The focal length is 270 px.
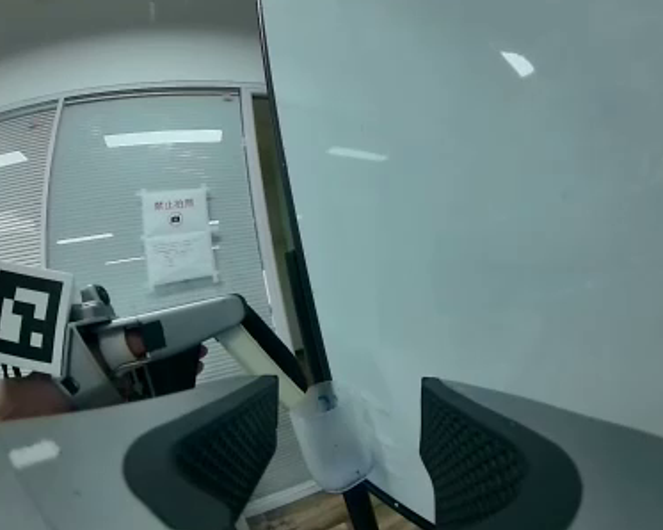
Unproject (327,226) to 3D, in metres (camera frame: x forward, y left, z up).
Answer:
(0.276, 0.004, 0.040)

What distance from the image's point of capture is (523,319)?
0.119 m

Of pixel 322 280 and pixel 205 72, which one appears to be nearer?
pixel 322 280

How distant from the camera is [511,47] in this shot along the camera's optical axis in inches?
3.70

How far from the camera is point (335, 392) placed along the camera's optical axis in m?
0.273

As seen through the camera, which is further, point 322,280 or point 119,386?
point 322,280

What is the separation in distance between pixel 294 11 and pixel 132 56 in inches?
69.98

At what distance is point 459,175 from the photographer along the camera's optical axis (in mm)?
139

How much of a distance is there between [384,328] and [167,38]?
2.176m

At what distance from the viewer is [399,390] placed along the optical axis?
0.709ft

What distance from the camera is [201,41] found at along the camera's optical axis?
1.374 metres

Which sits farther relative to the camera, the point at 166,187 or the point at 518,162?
the point at 166,187

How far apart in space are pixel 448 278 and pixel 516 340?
5.4cm

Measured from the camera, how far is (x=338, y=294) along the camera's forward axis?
0.278m

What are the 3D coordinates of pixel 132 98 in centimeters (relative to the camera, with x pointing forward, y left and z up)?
(116.8, 112.6, 91.4)

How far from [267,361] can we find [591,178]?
0.780 feet

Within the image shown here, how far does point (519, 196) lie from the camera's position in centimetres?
11.1
